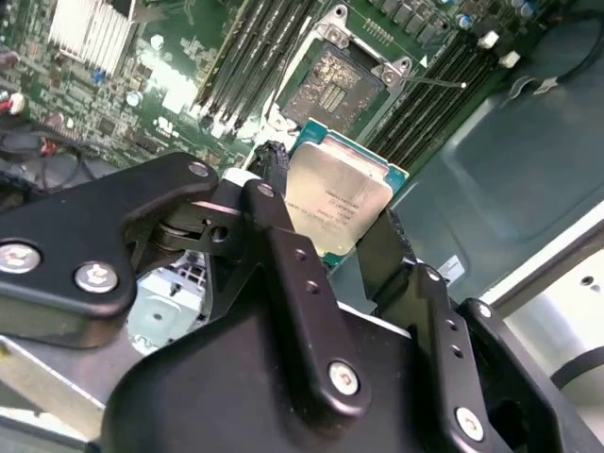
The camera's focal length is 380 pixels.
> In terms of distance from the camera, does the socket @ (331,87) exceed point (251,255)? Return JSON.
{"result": true}
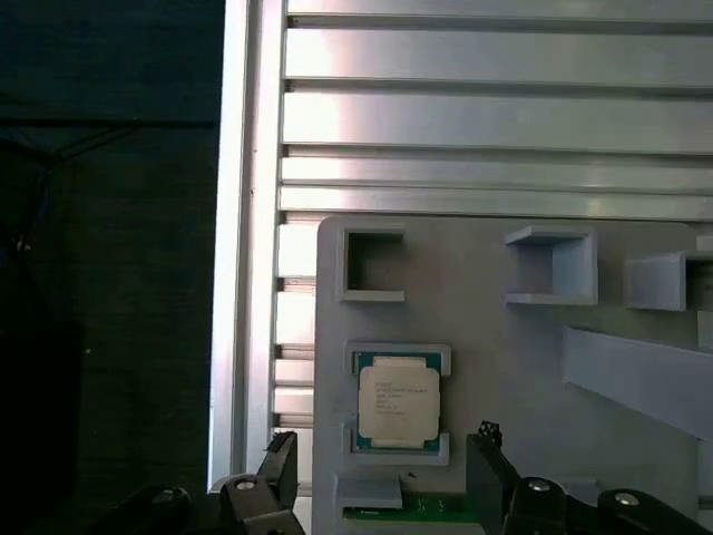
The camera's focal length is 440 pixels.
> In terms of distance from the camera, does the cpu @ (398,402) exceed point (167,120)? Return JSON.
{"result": false}
